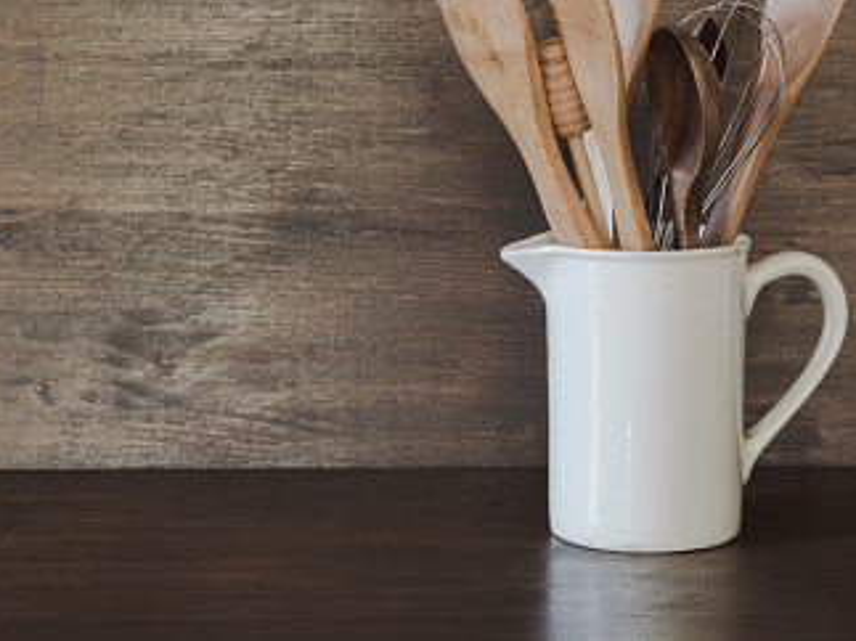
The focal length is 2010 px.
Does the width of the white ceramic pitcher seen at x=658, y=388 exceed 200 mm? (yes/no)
No
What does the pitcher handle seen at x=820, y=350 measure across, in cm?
~4.6 cm
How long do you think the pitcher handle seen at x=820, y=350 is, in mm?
~110 mm
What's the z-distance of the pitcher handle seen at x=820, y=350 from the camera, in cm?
~94.5 cm
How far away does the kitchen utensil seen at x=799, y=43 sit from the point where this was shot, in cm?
~94.3 cm
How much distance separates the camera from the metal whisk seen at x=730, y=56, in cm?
~102.1 cm
